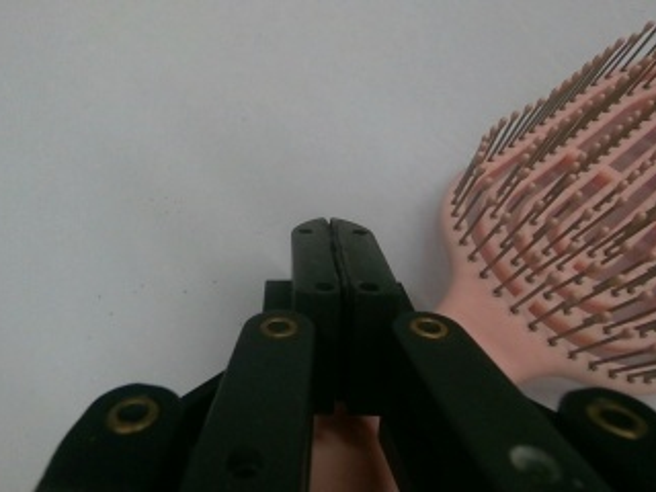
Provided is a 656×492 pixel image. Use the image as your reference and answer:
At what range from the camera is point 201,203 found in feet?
0.42

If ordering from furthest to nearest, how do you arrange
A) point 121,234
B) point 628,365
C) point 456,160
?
point 456,160 → point 121,234 → point 628,365

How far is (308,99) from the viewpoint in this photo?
0.15 metres

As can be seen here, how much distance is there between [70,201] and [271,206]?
5.9cm

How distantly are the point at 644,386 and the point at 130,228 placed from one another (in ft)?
0.42

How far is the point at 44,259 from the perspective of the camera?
4.53 inches

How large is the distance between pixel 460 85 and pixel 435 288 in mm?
86

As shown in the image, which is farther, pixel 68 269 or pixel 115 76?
pixel 115 76

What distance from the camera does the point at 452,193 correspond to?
0.13m

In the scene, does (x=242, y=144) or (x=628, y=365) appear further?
(x=242, y=144)

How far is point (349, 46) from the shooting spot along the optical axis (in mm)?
163

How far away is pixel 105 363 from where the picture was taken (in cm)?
10.4

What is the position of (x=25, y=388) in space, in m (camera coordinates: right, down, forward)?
(-0.072, 0.034, 0.100)

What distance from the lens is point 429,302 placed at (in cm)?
10.2

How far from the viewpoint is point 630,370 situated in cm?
9.7

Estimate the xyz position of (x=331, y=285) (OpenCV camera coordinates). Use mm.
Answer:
(0, 7, 81)

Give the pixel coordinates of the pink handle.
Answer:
(331,452)

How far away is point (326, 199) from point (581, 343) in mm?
72
